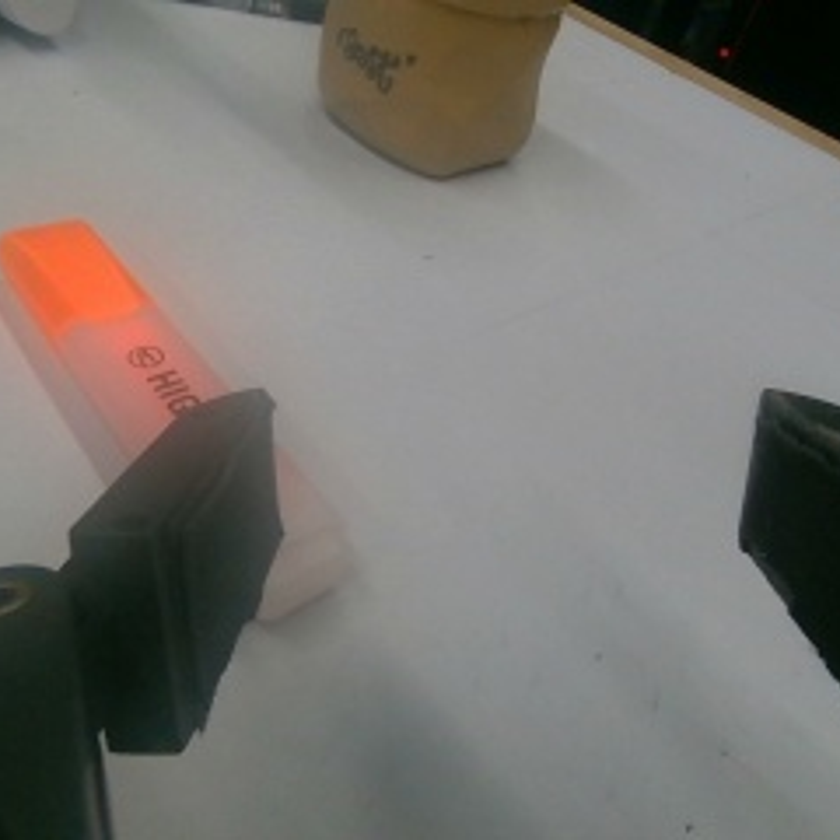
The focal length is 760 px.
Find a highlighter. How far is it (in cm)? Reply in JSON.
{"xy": [120, 358], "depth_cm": 15.8}
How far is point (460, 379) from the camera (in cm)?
19.9
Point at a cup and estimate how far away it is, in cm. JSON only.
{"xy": [432, 82], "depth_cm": 25.3}
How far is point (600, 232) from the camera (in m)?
0.275
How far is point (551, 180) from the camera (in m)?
0.298
